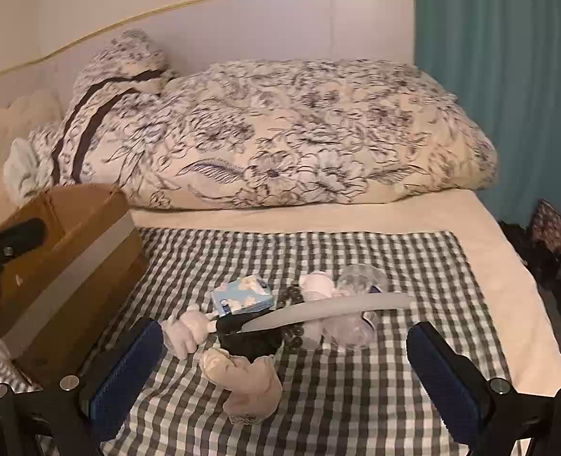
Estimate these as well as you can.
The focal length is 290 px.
The camera sees the spot at x=79, y=253 at a depth of 0.29 m.
In this image, the depth of the spot at x=304, y=135 is roughly 0.57 m.
Depth-wise, of the spot at x=529, y=228 and the spot at x=312, y=388, the nearer is the spot at x=312, y=388.
Between the spot at x=165, y=82 and the spot at x=232, y=454, the nearer to the camera turns out to be the spot at x=232, y=454.
Seen from the camera, the spot at x=221, y=235 lies at a depth of 0.51 m.
Between the spot at x=232, y=454 and the spot at x=165, y=82, the distance is 1.07 m.
